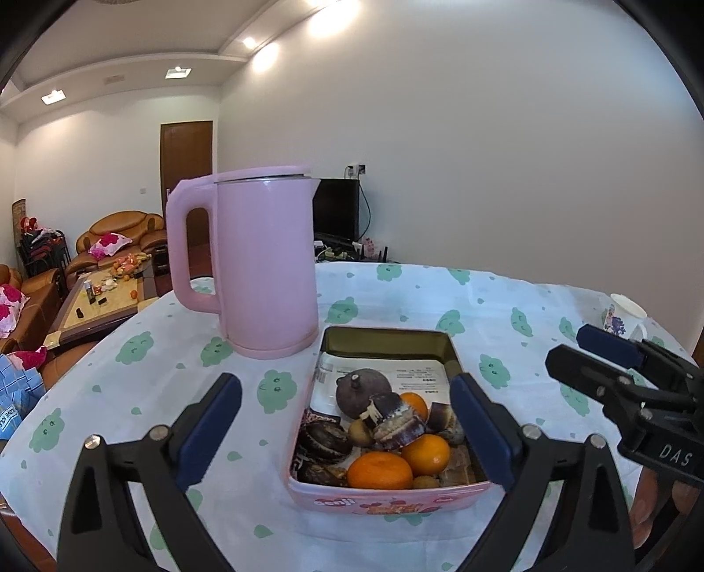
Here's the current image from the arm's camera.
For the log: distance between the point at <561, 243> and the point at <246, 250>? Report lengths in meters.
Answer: Estimated: 1.416 meters.
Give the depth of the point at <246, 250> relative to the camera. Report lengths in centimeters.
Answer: It's about 27.8 centimeters away.
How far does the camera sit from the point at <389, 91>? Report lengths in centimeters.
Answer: Somewhere near 137.6 centimeters.
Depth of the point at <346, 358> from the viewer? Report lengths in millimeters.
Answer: It's about 325 millimeters away.
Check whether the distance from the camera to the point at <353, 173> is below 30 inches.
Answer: no
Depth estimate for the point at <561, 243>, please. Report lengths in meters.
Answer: 1.003 meters.
